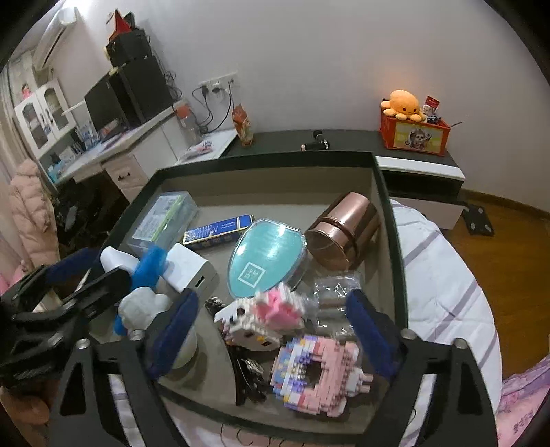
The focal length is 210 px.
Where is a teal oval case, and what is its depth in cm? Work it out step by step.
Position in the image: (264, 258)
Endpoints: (228, 261), (307, 251)
Apparent span = √((307 − 228)² + (261 − 251)²) = 80 px
Actual span ≈ 6.1 cm
Distance = focal length × actual span / apparent span = 210 × 6.1 / 80 = 16.0 cm
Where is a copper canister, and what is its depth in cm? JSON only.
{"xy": [343, 233], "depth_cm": 15.0}
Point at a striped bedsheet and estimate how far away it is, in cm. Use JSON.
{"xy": [440, 274], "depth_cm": 14.5}
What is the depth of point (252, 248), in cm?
16.5
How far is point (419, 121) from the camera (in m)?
0.652
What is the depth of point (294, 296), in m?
0.136
